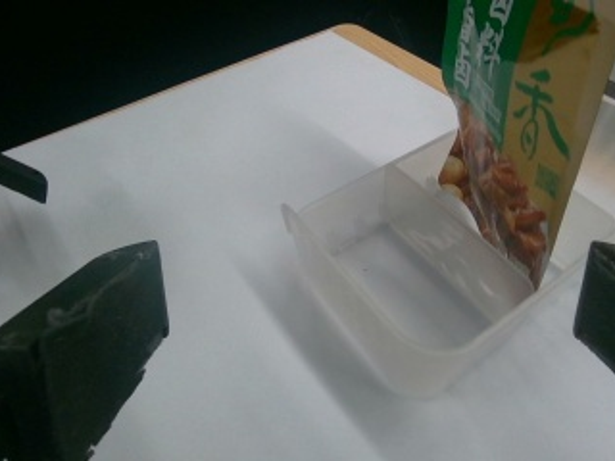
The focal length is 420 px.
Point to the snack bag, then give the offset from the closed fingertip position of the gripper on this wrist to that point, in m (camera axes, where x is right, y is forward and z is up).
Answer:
[521, 116], offset (0.088, 0.083, 0.062)

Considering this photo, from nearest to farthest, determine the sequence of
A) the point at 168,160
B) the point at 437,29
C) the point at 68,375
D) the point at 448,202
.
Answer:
the point at 68,375, the point at 448,202, the point at 168,160, the point at 437,29

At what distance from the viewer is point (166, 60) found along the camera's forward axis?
41.57 inches

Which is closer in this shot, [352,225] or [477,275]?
[477,275]

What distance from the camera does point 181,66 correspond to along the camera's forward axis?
109.4 centimetres

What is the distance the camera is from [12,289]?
0.33 m

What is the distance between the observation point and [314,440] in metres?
0.24

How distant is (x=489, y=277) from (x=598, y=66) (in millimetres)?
141

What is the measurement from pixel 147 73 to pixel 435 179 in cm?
91.6

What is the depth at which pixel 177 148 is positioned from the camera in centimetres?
42.1

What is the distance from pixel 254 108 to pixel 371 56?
6.66 inches

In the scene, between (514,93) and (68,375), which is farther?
(514,93)

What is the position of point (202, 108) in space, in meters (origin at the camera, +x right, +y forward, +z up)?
(-0.113, 0.464, 0.133)

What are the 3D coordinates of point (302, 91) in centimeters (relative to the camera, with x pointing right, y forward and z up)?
(-0.4, 47.3, 15.7)

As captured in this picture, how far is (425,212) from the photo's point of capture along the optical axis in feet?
0.93

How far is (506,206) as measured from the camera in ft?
0.76

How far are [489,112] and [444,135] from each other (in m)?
0.10

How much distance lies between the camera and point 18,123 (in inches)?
35.45
